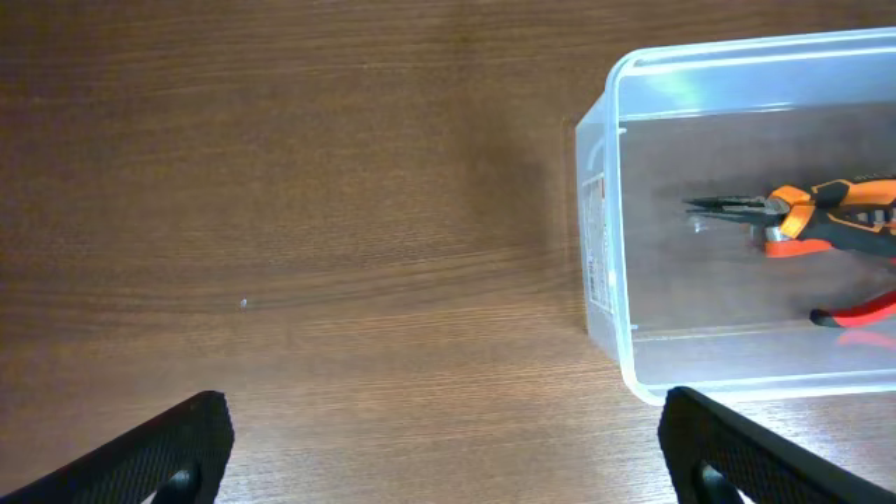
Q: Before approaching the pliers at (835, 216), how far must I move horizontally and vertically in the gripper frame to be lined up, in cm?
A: right: 26.2; down: 4.0
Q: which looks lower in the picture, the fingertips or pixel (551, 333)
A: the fingertips
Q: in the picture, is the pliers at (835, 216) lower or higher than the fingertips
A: higher
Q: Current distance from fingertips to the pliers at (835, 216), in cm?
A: 34.2
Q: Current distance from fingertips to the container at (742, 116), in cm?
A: 34.3
